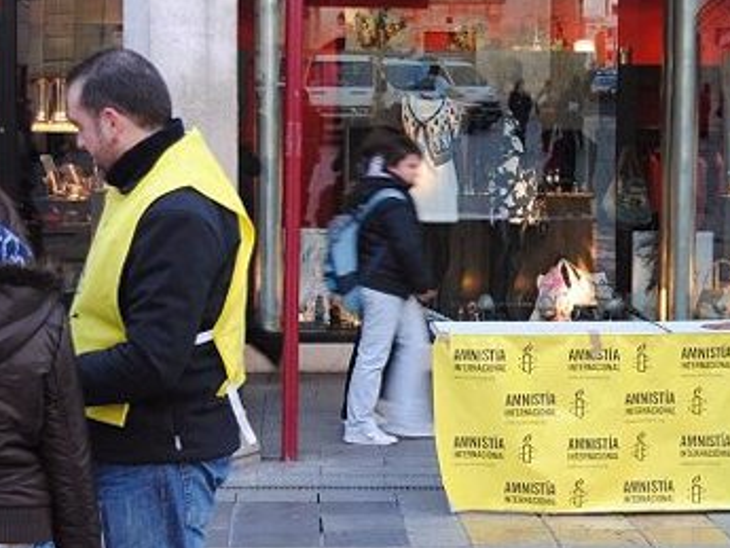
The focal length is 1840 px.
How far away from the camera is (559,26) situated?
45.5 ft

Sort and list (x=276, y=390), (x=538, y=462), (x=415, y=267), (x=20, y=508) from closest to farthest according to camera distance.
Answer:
1. (x=20, y=508)
2. (x=538, y=462)
3. (x=415, y=267)
4. (x=276, y=390)

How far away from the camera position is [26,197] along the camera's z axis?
530 inches

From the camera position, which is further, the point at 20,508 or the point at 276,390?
the point at 276,390

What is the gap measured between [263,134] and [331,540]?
5603mm

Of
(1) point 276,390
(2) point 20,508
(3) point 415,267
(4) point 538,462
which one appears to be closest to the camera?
(2) point 20,508

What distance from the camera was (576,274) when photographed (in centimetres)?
1385

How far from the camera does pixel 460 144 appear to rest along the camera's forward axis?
45.3ft

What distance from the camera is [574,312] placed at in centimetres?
1380

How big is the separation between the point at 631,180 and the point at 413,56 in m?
1.90

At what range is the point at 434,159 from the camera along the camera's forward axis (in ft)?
45.0

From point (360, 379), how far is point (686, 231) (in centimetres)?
400

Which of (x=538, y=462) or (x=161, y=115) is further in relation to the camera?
(x=538, y=462)

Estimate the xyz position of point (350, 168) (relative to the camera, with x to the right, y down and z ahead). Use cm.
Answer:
(-11, -78, 1366)

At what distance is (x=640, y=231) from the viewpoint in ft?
45.8

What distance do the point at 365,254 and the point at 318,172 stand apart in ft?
9.89

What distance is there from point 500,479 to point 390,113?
5.35 meters

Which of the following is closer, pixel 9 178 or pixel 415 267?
pixel 415 267

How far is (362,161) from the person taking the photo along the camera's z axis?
12.3 metres

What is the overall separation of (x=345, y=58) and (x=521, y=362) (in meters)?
5.37

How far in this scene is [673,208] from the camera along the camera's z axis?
1379cm

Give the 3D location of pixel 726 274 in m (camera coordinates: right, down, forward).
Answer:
(2.74, 0.00, 13.88)

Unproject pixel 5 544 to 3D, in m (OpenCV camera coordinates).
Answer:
(-0.77, 0.58, 3.96)
